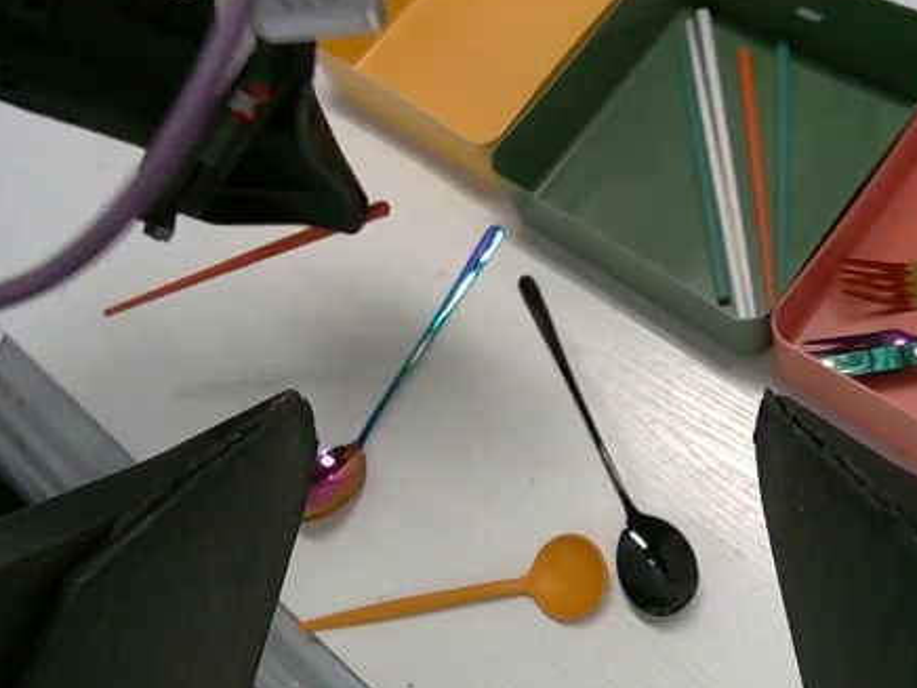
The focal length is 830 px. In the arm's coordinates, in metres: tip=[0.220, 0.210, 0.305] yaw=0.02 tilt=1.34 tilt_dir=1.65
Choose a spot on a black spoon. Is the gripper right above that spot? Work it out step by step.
Black spoon: pixel (655, 556)
Where the gripper would land: (684, 601)
Error right in the image ~ -0.014 m
Error up in the image ~ 0.021 m
Image right, in the arm's axes = (cos(yaw), sin(yaw)) = (cos(0.02), sin(0.02)) = (1.000, 0.020)
Image up, in the arm's axes = (-sin(yaw), cos(yaw)) = (-0.020, 1.000)
Move = error right * image right + error up * image up = -0.014 * (1.000, 0.020) + 0.021 * (-0.020, 1.000) = (-0.014, 0.021) m
Goal = tip + move = (0.220, 0.210) + (-0.014, 0.021) = (0.206, 0.231) m
Length of the move = sqrt((-0.014)**2 + 0.021**2) = 0.025 m
Lined up (within 0.02 m)? 0.025 >= 0.02, so no
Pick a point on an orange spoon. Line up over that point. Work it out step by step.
Orange spoon: pixel (564, 581)
Where the gripper would land: (684, 601)
Error right in the image ~ -0.060 m
Error up in the image ~ 0.012 m
Image right, in the arm's axes = (cos(yaw), sin(yaw)) = (cos(0.02), sin(0.02)) = (1.000, 0.020)
Image up, in the arm's axes = (-sin(yaw), cos(yaw)) = (-0.020, 1.000)
Move = error right * image right + error up * image up = -0.060 * (1.000, 0.020) + 0.012 * (-0.020, 1.000) = (-0.060, 0.011) m
Goal = tip + move = (0.220, 0.210) + (-0.060, 0.011) = (0.160, 0.221) m
Length of the move = sqrt((-0.060)**2 + 0.011**2) = 0.061 m
Lined up to begin with (within 0.02 m)? 0.061 >= 0.02, so no
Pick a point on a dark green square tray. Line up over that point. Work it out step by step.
Dark green square tray: pixel (598, 171)
Where the gripper would land: (684, 601)
Error right in the image ~ -0.041 m
Error up in the image ~ 0.257 m
Image right, in the arm's axes = (cos(yaw), sin(yaw)) = (cos(0.02), sin(0.02)) = (1.000, 0.020)
Image up, in the arm's axes = (-sin(yaw), cos(yaw)) = (-0.020, 1.000)
Move = error right * image right + error up * image up = -0.041 * (1.000, 0.020) + 0.257 * (-0.020, 1.000) = (-0.046, 0.256) m
Goal = tip + move = (0.220, 0.210) + (-0.046, 0.256) = (0.174, 0.466) m
Length of the move = sqrt((-0.046)**2 + 0.256**2) = 0.260 m
Lined up to begin with (within 0.02 m)? 0.260 >= 0.02, so no
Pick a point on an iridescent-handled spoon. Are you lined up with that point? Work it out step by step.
Iridescent-handled spoon: pixel (341, 466)
Where the gripper would land: (684, 601)
Error right in the image ~ -0.186 m
Error up in the image ~ 0.076 m
Image right, in the arm's axes = (cos(yaw), sin(yaw)) = (cos(0.02), sin(0.02)) = (1.000, 0.020)
Image up, in the arm's axes = (-sin(yaw), cos(yaw)) = (-0.020, 1.000)
Move = error right * image right + error up * image up = -0.186 * (1.000, 0.020) + 0.076 * (-0.020, 1.000) = (-0.188, 0.072) m
Goal = tip + move = (0.220, 0.210) + (-0.188, 0.072) = (0.032, 0.282) m
Length of the move = sqrt((-0.188)**2 + 0.072**2) = 0.201 m
Lined up (within 0.02 m)? 0.201 >= 0.02, so no
